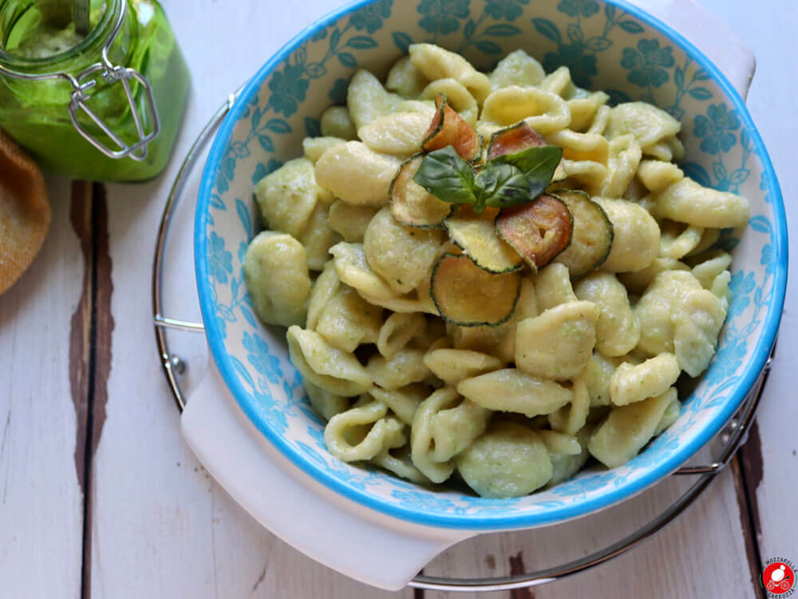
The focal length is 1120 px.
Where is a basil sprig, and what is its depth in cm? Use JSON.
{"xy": [489, 179], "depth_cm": 33.7}
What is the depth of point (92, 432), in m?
0.426
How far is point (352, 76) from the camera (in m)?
0.400
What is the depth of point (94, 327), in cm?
43.6
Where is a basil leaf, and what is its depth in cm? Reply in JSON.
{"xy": [534, 166], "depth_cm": 33.5}
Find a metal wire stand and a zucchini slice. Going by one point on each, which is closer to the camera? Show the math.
Metal wire stand: pixel (435, 582), depth ≈ 38.8 cm
Zucchini slice: pixel (586, 234), depth ≈ 34.5 cm
Depths: 34.5 < 38.8
Closer to the camera: zucchini slice
